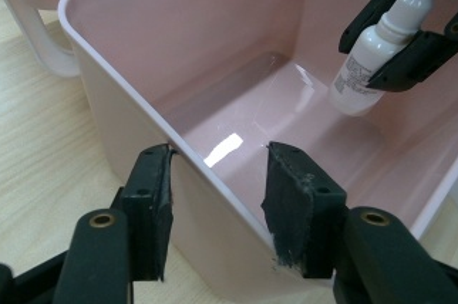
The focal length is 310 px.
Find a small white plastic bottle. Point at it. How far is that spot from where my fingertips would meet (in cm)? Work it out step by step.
Where the fingertips would meet: at (221, 166), depth ≈ 11.4 cm
Small white plastic bottle: at (386, 36), depth ≈ 16.6 cm
Forward = object depth − fingertip depth = 16.6 − 11.4 = 5.2 cm
Right of the fingertips ≈ 9.4 cm
Down from the fingertips ≈ -6.7 cm
Distance = √(forward² + right² + down²) = √(5.2² + 9.4² + (-6.7)²) = 12.7 cm
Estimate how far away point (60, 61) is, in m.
0.214
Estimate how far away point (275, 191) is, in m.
0.089
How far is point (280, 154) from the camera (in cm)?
8.9
